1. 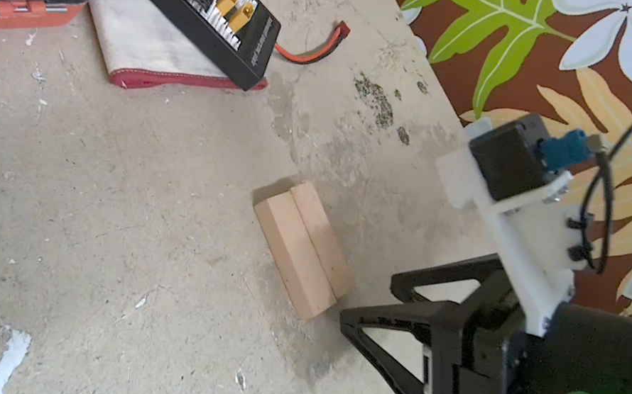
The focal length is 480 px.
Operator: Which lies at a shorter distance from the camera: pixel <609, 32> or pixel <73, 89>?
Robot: pixel <73, 89>
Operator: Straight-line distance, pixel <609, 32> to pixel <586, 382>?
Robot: ~44.9 centimetres
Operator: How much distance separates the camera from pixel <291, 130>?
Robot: ~36.9 centimetres
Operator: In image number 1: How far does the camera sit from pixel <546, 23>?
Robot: ~59.2 centimetres
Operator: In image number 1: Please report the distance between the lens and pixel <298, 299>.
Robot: ~30.6 centimetres
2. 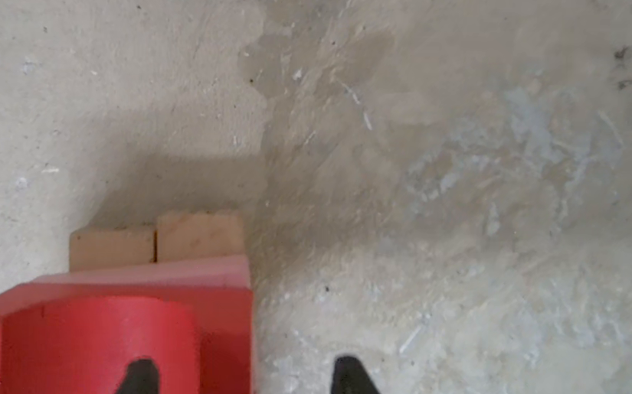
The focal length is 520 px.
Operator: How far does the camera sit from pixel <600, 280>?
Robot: ~17.7 centimetres
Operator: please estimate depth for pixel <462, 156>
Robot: ~16.9 centimetres
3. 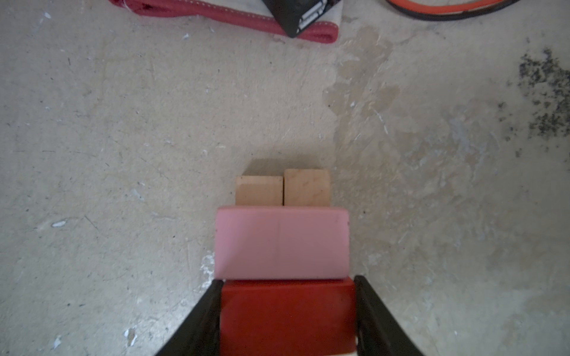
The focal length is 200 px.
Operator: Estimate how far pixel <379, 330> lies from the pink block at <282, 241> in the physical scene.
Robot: ~4.2 centimetres
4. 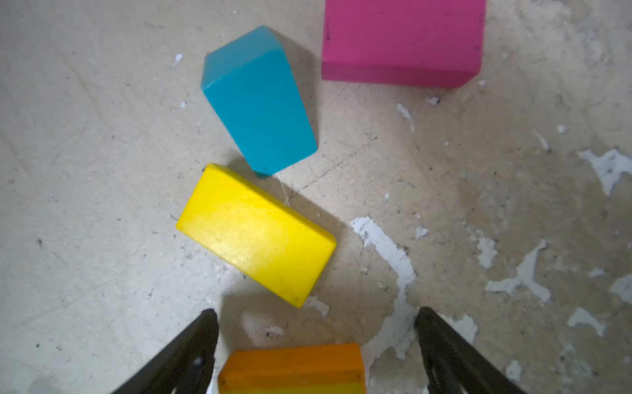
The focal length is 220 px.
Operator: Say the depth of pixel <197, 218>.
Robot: ~8.6 centimetres
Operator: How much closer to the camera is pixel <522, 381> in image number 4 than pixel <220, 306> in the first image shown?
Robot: 17.3 centimetres
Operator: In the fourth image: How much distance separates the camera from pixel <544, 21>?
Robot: ~9.6 centimetres
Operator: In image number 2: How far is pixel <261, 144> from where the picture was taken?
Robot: ~16.3 centimetres
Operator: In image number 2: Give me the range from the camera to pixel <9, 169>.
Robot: ~15.5 centimetres
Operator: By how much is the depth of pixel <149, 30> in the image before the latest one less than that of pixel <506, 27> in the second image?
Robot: 4.9 centimetres
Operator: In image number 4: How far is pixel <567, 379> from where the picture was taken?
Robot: ~9.7 centimetres
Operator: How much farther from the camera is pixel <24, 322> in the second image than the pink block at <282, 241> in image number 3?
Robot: 2.2 centimetres
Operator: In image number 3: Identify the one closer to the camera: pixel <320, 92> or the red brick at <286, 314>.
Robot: the red brick at <286, 314>
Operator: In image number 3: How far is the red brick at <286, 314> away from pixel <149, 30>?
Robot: ~15.9 centimetres
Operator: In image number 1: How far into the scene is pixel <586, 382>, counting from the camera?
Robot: ~23.3 centimetres
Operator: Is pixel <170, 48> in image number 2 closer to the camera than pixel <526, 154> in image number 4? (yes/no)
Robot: no
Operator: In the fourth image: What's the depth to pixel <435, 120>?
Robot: ~9.8 centimetres
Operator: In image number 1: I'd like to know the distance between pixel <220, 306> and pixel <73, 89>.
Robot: ~14.1 centimetres
